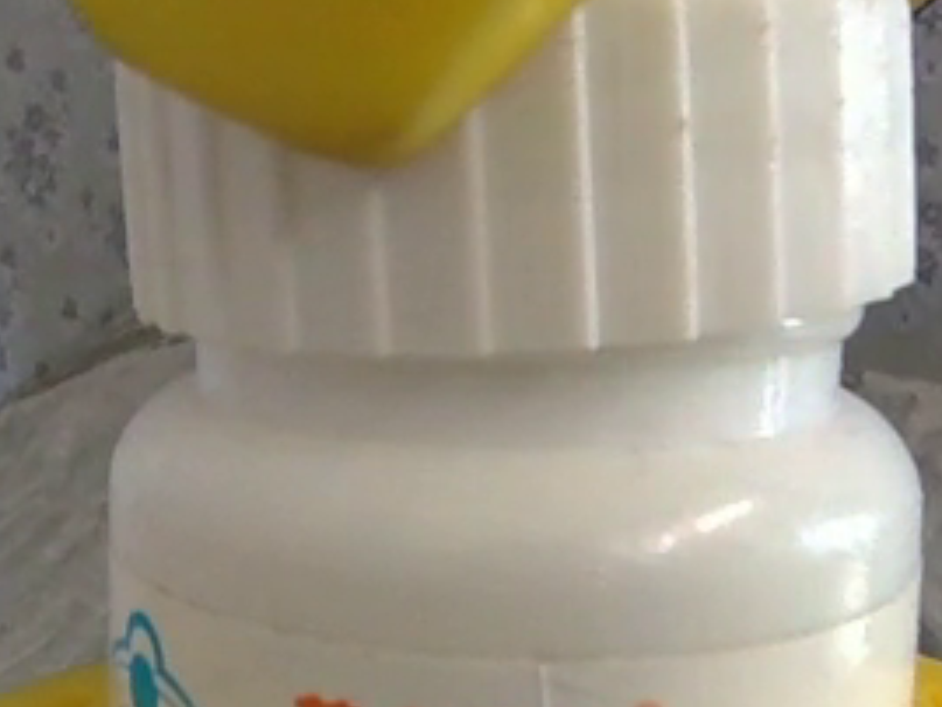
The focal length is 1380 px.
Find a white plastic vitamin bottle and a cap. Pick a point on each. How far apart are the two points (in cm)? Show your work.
White plastic vitamin bottle: pixel (516, 533), depth ~ 5.7 cm
Cap: pixel (695, 166), depth ~ 5.7 cm
Difference in the image plane ~ 1.7 cm
Depth difference = 5.7 - 5.7 = 0.0 cm
Total distance = sqrt(difference in the image plane**2 + depth difference**2) = sqrt(1.7**2 + 0.0**2) = 1.7 cm
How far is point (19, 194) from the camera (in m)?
0.63
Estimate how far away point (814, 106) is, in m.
0.06
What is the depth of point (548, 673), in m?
0.06
